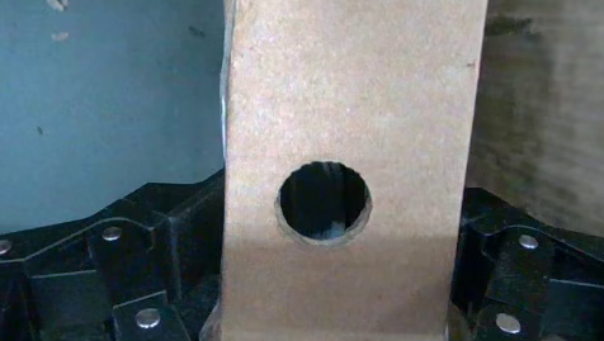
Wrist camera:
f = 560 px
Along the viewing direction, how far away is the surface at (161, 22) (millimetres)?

276 millimetres.

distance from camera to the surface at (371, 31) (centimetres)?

11.1 centimetres.

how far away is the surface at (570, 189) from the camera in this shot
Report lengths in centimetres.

14.2 centimetres.

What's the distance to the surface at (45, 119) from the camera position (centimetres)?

28.1 centimetres.

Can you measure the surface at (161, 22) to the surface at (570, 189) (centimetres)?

20.9 centimetres.

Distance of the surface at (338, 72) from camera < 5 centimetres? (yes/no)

No.

